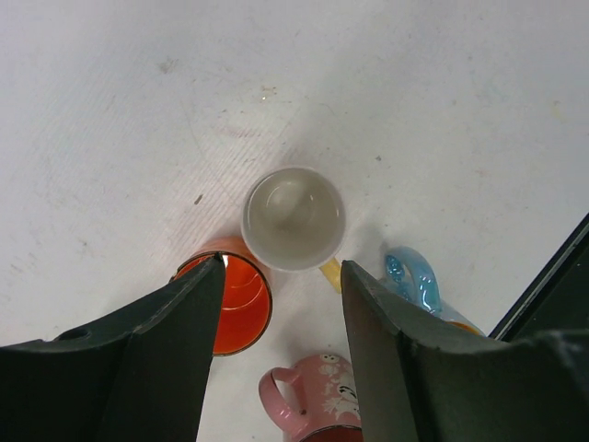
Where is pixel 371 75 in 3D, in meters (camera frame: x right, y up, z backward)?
(0.077, 0.146, -0.350)

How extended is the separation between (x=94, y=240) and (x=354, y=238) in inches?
10.39

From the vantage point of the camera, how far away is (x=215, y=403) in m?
0.396

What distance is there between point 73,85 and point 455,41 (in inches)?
14.52

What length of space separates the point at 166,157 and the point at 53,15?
0.160 metres

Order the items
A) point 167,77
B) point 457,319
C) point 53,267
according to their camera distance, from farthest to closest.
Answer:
point 53,267 → point 167,77 → point 457,319

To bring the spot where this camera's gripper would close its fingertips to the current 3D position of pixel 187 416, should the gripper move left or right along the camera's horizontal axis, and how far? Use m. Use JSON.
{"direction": "left", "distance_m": 0.025}

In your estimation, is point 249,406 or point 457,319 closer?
point 457,319

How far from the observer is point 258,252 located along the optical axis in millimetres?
271

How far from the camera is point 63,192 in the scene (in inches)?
13.87

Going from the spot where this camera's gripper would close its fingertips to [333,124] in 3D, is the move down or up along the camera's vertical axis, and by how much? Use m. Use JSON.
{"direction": "up", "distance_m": 0.116}

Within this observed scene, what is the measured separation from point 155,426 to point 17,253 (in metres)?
0.370

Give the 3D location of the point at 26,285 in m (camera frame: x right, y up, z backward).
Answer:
(-0.271, -0.062, -0.364)

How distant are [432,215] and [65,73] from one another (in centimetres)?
38.3

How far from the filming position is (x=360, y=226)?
1.225 feet

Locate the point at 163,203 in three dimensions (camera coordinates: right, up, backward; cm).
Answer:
(-12.8, 2.2, -35.9)

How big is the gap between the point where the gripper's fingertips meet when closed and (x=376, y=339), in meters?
0.069

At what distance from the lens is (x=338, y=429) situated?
0.292 metres

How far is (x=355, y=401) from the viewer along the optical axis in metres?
0.314

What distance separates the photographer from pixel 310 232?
1.139ft

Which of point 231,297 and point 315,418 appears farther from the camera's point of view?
point 231,297

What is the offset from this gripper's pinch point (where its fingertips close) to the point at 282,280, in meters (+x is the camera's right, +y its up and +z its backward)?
(-0.006, -0.040, -0.229)

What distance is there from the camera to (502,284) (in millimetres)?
392

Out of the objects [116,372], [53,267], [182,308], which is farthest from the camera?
[53,267]

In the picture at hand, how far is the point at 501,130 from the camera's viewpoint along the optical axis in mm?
365

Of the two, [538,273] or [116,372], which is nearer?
[116,372]

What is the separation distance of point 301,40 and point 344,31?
42 mm
